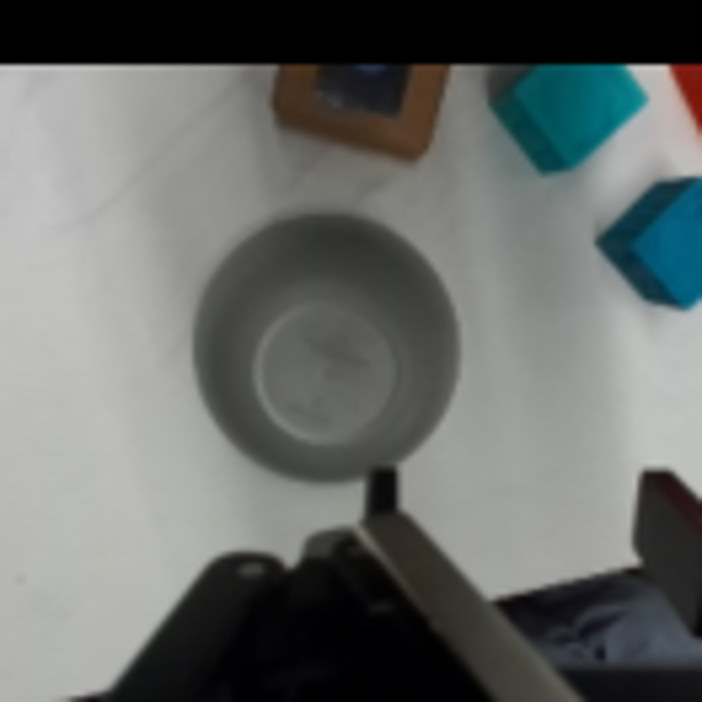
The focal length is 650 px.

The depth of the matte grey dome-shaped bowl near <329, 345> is 15.7in.
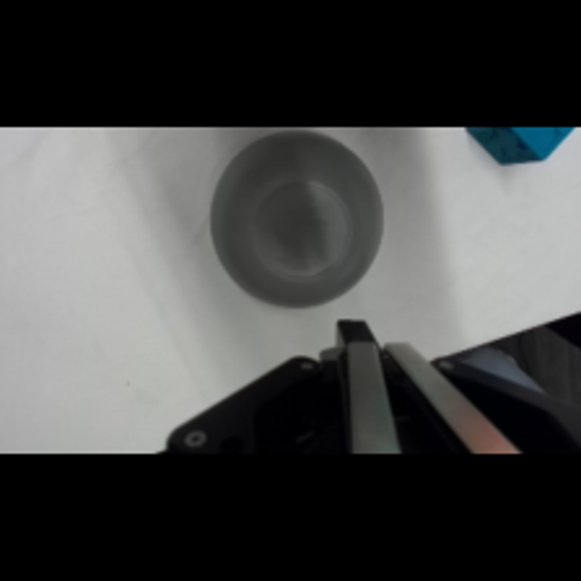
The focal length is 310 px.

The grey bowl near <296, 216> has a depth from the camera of 11.7in.
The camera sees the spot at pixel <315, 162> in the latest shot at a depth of 11.5in.
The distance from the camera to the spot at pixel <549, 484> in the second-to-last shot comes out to 18.0in.
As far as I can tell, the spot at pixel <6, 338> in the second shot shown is 13.4in from the camera.
